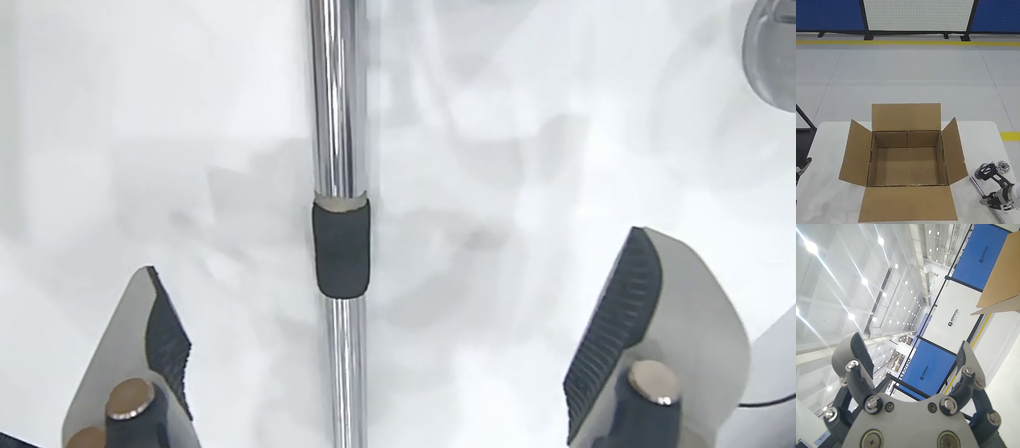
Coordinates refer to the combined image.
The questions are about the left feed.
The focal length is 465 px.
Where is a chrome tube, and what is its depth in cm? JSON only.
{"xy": [336, 91], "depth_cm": 13.5}
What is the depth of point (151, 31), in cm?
13.9
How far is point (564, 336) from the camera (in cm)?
18.3
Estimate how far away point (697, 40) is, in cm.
13.2
